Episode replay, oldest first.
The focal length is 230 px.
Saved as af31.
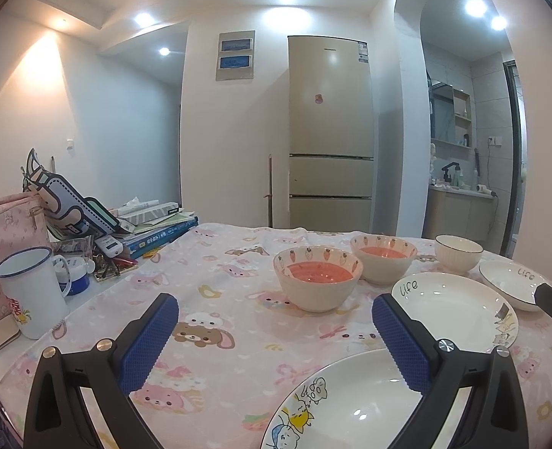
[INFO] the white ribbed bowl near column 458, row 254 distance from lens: 0.33 m
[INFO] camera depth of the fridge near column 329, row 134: 1.29 m
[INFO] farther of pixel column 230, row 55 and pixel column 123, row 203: pixel column 123, row 203
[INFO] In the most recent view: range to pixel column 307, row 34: 1.52 m
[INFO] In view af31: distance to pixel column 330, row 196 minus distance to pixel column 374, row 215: -0.53 m
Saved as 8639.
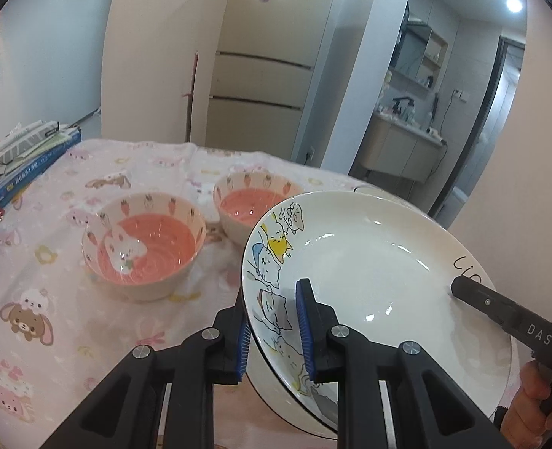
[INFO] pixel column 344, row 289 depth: 0.15 m
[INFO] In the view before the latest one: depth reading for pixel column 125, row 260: 0.40 m
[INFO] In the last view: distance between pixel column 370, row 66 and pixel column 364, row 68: 0.04 m
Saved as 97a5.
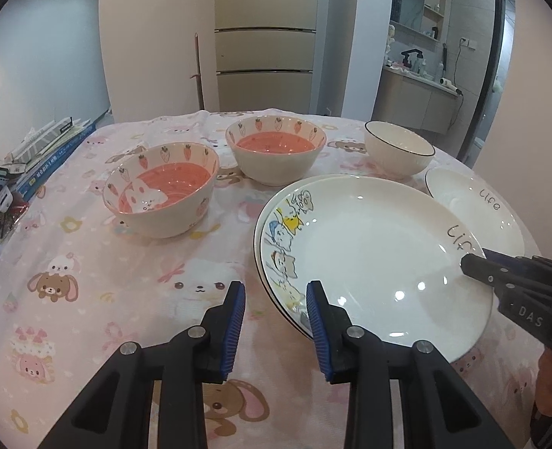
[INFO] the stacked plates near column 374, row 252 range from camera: 0.21 m
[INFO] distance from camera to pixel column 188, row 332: 0.07 m
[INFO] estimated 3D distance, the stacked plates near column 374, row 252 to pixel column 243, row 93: 1.20 m
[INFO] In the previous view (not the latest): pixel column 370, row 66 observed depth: 1.10 m
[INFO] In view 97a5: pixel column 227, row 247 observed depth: 0.21 m
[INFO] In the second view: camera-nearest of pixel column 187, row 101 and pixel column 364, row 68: pixel column 364, row 68
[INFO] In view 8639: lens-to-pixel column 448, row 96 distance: 1.50 m
